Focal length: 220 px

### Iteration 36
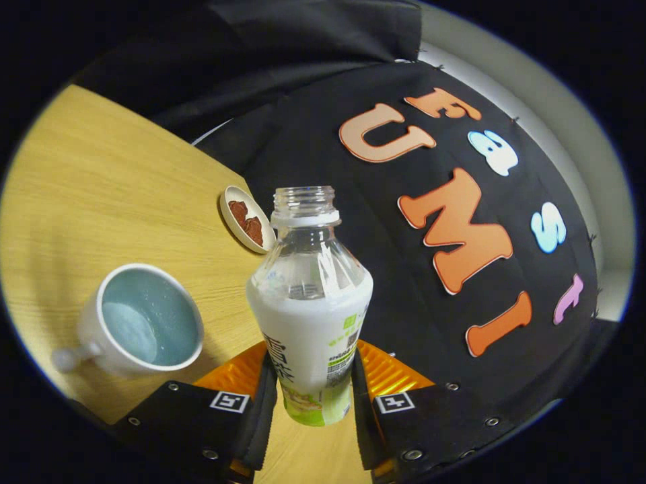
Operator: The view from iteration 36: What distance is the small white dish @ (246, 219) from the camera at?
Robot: roughly 49 centimeters

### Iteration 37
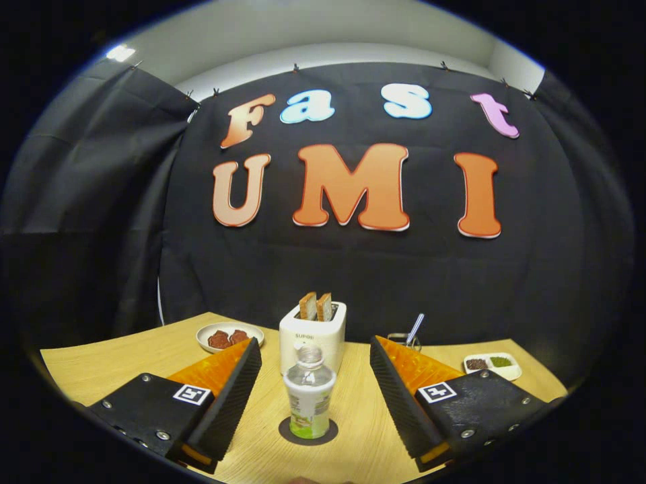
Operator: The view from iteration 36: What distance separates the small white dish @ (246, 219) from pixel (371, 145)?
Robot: roughly 48 centimeters
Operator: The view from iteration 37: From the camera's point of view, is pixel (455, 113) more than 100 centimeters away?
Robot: nope
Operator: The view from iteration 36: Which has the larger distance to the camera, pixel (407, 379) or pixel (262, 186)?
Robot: pixel (262, 186)
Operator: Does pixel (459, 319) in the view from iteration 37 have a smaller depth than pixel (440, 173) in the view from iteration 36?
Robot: yep
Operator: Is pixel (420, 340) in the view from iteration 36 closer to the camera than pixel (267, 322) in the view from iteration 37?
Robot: yep
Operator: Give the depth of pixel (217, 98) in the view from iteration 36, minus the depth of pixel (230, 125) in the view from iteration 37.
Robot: -20 centimeters
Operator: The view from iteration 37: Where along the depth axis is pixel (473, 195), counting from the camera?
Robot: roughly 51 centimeters
